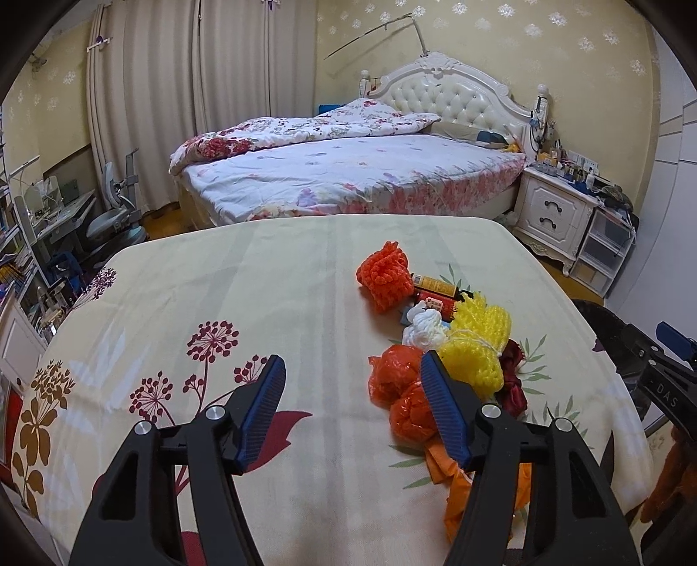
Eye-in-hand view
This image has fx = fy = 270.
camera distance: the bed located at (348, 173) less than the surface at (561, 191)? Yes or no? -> yes
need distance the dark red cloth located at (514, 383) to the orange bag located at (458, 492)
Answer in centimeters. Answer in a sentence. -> The Euclidean distance from the dark red cloth located at (514, 383) to the orange bag located at (458, 492) measures 10.0 cm.
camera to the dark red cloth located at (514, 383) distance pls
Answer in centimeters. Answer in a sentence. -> The range from the camera to the dark red cloth located at (514, 383) is 17.2 cm.
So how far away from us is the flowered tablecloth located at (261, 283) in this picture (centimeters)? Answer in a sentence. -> In this image, the depth of the flowered tablecloth located at (261, 283) is roughly 29.9 cm.
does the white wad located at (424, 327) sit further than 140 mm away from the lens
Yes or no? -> yes
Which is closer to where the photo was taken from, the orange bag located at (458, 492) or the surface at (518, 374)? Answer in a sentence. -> Looking at the orange bag located at (458, 492) and the surface at (518, 374), the camera sits closer to the orange bag located at (458, 492).
